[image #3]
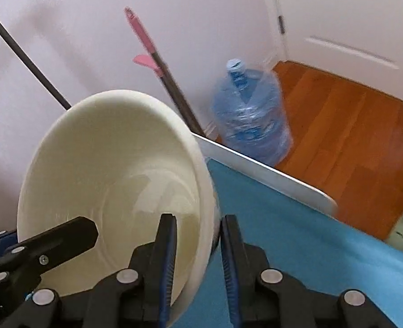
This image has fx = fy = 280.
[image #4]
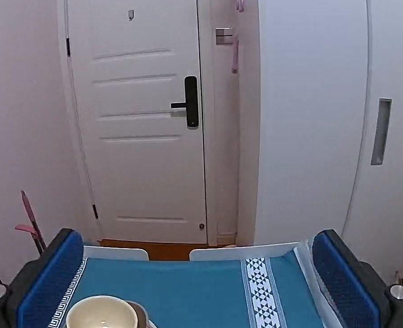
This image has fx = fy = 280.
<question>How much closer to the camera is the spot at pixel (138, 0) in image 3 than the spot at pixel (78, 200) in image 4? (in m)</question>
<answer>0.854 meters</answer>
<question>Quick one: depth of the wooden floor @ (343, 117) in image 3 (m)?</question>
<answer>1.058 meters</answer>
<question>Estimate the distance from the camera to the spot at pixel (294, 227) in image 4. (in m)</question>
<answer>0.794 meters</answer>
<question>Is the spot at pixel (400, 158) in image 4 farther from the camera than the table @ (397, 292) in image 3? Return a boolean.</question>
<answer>true</answer>
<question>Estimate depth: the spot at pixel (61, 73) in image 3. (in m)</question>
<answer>0.610 meters</answer>
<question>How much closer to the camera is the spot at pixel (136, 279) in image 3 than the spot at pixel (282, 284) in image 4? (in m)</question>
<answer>0.457 meters</answer>
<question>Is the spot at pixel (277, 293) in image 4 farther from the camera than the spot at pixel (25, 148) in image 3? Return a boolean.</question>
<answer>false</answer>
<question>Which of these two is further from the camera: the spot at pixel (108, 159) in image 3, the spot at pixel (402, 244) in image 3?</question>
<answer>the spot at pixel (402, 244) in image 3</answer>
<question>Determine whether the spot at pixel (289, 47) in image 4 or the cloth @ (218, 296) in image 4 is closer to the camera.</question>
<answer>the cloth @ (218, 296) in image 4</answer>
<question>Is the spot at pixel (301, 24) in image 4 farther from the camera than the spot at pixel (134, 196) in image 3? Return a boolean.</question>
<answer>true</answer>
